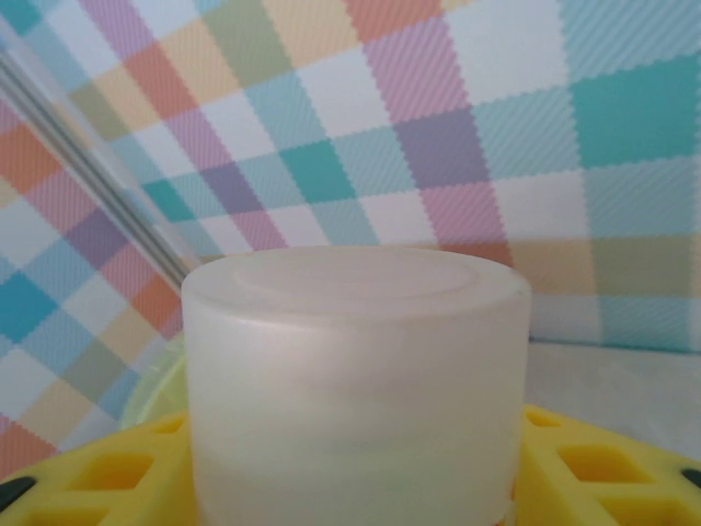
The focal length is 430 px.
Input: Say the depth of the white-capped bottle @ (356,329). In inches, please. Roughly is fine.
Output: Around 2in.
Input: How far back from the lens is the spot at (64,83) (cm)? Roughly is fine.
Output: About 67cm from the camera.
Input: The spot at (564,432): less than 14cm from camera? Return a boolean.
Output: true
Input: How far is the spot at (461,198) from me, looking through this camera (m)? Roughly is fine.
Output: About 0.50m.
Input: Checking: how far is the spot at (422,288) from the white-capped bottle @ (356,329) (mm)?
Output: About 19mm.
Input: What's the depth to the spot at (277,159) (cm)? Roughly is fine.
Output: It's 58cm away.
